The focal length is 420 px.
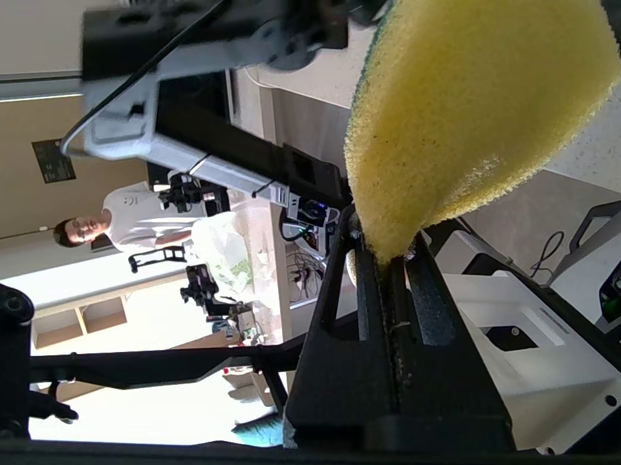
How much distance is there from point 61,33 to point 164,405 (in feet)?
10.141

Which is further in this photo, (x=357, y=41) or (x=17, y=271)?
(x=17, y=271)

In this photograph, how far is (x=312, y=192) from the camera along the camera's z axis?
52.9 centimetres

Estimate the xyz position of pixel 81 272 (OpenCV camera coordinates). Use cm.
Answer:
(-165.2, 28.8, 314.5)

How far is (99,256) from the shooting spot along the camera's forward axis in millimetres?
3171

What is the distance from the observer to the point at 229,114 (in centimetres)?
149.3

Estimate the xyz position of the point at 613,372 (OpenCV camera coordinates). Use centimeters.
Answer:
(31.9, 14.8, 42.1)

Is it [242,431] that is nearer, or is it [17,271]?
[17,271]

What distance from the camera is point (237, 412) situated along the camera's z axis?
374.8 cm

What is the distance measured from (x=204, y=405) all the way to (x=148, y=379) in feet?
12.576

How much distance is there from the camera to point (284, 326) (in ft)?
5.356

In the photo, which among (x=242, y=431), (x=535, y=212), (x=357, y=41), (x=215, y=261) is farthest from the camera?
(x=242, y=431)

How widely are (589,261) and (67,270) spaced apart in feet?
10.484

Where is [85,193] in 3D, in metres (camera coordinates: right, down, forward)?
(-1.690, -0.295, 3.274)

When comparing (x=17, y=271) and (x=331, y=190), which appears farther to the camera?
(x=17, y=271)

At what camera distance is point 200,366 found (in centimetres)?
27.9

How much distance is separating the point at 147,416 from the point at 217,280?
230.5 cm

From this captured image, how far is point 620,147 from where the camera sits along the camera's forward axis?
1.179 feet

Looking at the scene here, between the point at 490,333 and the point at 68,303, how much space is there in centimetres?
342.9

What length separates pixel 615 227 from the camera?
3.186 ft

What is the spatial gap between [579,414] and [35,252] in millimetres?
3508

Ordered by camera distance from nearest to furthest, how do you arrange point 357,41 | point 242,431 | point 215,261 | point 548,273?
point 357,41 → point 548,273 → point 215,261 → point 242,431

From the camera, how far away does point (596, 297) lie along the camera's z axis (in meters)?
1.054
